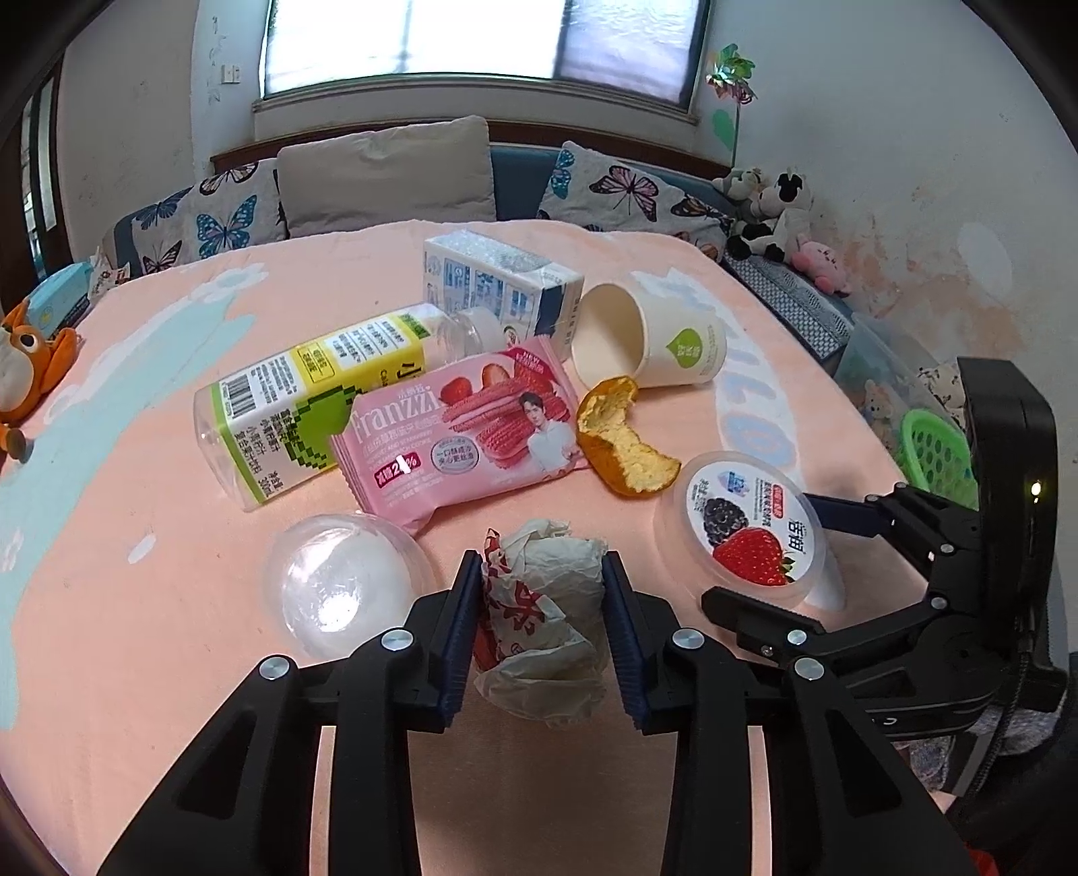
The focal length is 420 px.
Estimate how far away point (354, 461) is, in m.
0.163
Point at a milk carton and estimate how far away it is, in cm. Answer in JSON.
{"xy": [502, 294], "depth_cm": 22.7}
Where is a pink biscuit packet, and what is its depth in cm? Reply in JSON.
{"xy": [465, 439], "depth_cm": 17.5}
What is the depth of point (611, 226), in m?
1.020
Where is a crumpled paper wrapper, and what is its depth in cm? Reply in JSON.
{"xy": [543, 627], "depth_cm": 9.6}
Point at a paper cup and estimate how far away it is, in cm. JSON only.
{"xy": [651, 344], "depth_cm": 20.6}
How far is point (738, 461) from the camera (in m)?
0.206
